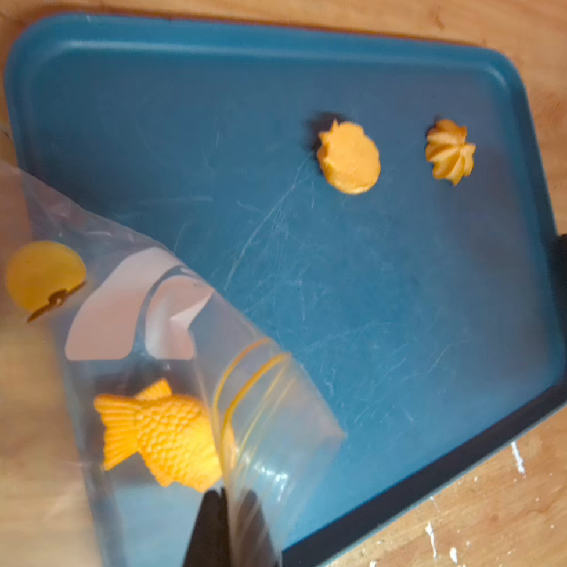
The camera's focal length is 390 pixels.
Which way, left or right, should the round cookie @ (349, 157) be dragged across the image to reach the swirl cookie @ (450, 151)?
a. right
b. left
a
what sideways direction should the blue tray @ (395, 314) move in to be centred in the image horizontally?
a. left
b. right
a
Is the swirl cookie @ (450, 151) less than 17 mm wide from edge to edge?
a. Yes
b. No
b
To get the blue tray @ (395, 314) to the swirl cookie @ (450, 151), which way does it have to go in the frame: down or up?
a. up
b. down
a
